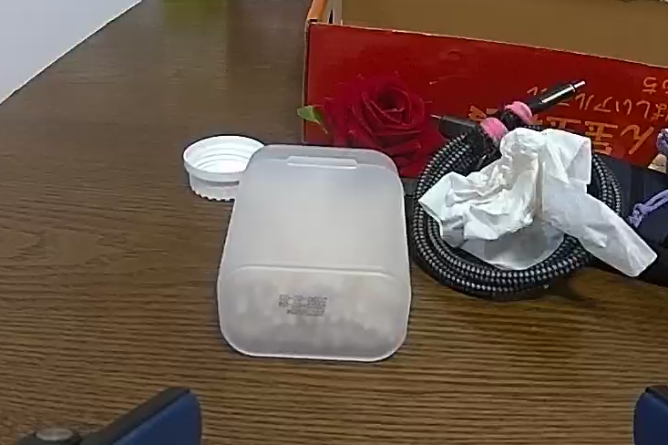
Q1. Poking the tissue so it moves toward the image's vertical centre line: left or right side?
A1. right

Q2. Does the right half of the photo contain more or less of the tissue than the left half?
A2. more

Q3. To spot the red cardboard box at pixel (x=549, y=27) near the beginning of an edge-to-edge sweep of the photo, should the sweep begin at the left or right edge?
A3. right

